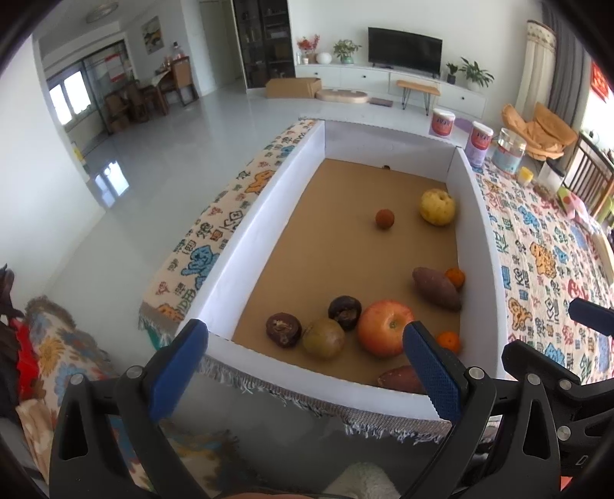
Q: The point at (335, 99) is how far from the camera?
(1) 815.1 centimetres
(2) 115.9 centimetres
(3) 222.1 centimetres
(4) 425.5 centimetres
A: (3) 222.1 centimetres
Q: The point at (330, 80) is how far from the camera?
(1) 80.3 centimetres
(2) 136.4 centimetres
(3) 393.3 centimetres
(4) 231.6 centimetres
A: (4) 231.6 centimetres
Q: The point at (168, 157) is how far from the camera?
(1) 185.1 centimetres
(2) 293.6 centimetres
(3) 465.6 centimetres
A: (1) 185.1 centimetres
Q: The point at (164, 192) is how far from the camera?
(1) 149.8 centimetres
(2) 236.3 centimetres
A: (1) 149.8 centimetres
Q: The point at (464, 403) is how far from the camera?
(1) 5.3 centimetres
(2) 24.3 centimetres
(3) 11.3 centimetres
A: (1) 5.3 centimetres
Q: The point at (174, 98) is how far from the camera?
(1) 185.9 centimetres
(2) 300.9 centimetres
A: (2) 300.9 centimetres
